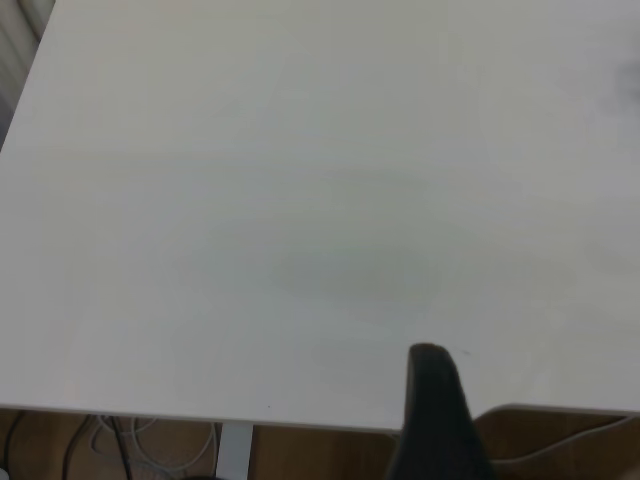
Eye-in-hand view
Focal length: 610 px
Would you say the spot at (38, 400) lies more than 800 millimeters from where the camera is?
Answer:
no
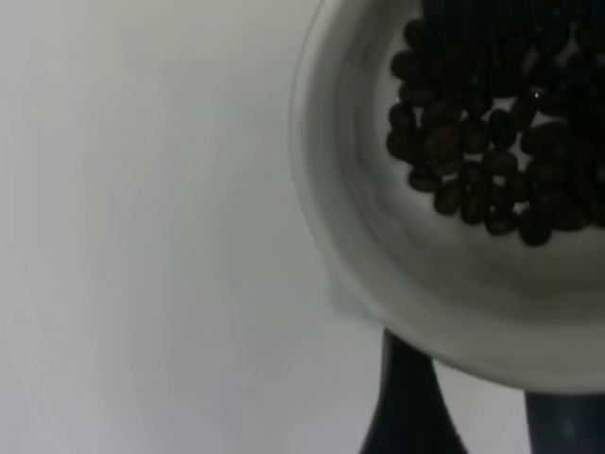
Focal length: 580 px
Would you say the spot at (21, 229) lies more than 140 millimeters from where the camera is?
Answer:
yes
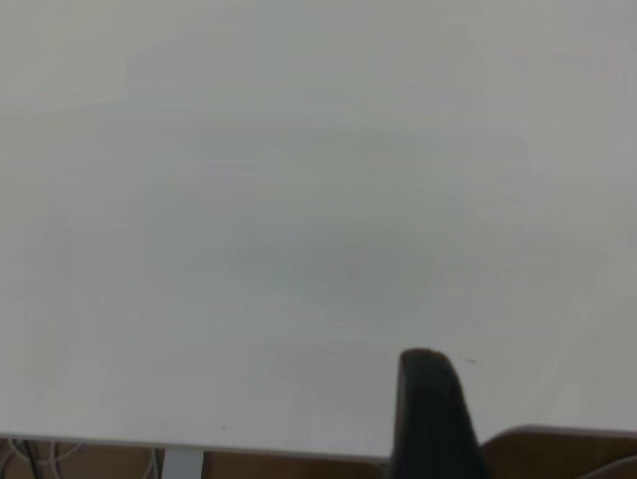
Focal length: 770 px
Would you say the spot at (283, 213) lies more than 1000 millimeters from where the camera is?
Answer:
no
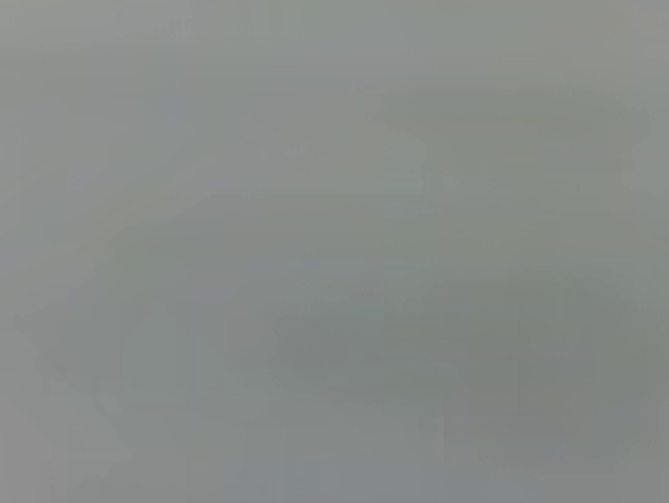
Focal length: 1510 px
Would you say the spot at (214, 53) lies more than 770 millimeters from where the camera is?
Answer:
no
